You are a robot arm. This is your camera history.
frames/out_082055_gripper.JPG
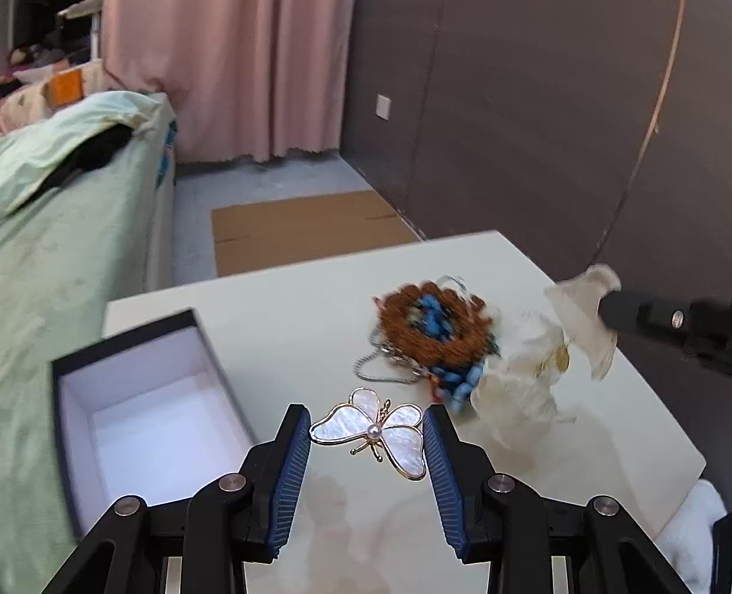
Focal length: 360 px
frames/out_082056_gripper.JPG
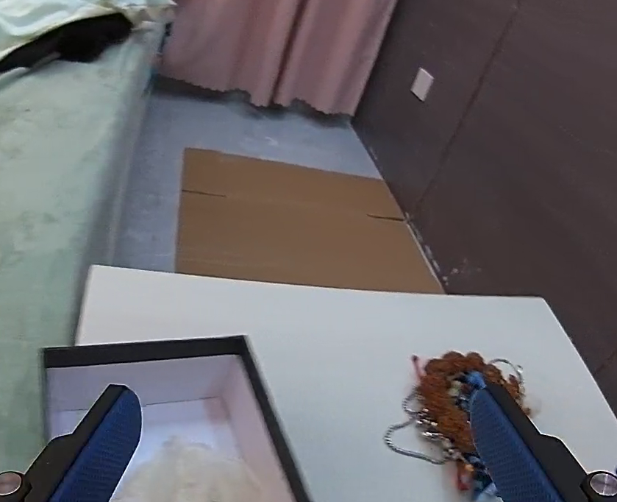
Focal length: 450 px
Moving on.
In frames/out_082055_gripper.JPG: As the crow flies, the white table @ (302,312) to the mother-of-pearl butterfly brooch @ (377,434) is 19.0 cm.
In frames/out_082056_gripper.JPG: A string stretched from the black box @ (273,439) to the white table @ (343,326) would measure 15.3 cm.
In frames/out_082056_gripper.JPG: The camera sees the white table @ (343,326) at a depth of 33.6 cm.
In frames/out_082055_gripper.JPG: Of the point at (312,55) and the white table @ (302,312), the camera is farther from the point at (312,55).
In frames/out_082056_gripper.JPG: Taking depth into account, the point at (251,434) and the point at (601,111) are 87.3 cm apart.
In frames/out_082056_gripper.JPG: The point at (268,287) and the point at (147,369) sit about 14.5 cm from each other.
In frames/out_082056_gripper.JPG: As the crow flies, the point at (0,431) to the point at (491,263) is 101.3 cm.
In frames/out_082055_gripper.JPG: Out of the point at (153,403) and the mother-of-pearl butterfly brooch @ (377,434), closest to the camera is the mother-of-pearl butterfly brooch @ (377,434).
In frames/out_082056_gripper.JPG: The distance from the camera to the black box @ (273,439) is 19.1 cm.
